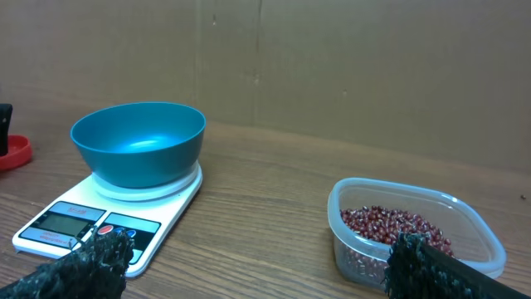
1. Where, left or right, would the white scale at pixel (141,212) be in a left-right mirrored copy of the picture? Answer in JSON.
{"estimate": "right"}
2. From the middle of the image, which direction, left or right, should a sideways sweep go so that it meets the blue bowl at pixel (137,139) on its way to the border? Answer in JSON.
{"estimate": "left"}
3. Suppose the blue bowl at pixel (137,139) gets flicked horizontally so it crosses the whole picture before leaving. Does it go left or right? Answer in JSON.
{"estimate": "right"}
